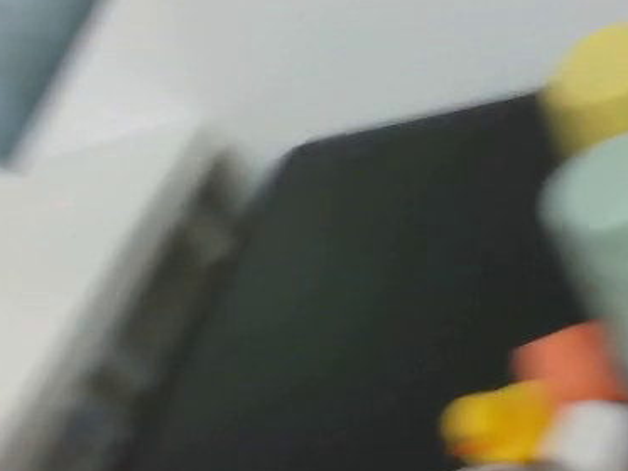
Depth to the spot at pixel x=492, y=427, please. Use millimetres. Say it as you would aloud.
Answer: four hundred ninety-six millimetres
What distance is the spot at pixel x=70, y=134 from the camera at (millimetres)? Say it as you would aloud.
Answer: one thousand sixty-six millimetres
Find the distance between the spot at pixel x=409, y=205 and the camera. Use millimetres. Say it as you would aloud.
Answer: seven hundred twenty-three millimetres
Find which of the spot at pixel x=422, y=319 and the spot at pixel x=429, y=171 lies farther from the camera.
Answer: the spot at pixel x=429, y=171
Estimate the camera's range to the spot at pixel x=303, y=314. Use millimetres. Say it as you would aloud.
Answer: seven hundred eight millimetres
